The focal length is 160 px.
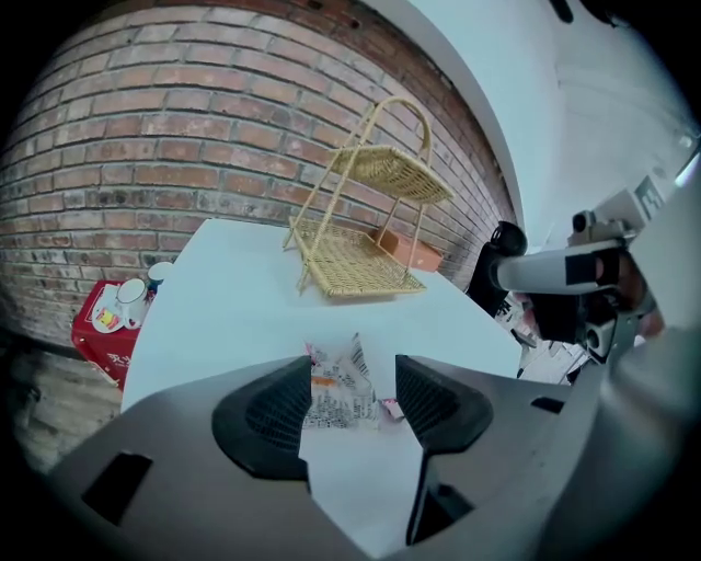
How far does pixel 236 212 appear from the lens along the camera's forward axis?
35.6cm

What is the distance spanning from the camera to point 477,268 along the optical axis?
0.977 meters

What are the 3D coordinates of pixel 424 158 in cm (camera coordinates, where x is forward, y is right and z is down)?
(49.9, 26.0, -44.0)

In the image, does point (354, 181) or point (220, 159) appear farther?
point (354, 181)

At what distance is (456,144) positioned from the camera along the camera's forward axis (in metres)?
0.507

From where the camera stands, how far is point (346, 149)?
0.694 ft

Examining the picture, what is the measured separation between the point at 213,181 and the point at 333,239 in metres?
0.333

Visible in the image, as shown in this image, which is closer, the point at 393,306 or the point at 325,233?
the point at 393,306

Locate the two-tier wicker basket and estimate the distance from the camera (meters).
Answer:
(367, 209), 0.534 meters

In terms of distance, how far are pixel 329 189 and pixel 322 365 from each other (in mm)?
447

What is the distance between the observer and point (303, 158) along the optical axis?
358 mm

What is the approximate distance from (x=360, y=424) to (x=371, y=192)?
565mm

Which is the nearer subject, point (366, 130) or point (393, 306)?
point (366, 130)

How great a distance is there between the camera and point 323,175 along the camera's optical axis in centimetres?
24.6

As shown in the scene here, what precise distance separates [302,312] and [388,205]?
0.503 m

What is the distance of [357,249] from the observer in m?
0.432

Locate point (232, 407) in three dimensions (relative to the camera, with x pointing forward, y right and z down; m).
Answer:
(0.040, -0.041, 0.044)

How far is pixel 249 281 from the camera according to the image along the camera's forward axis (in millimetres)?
222

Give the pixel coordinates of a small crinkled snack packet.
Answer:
(341, 389)
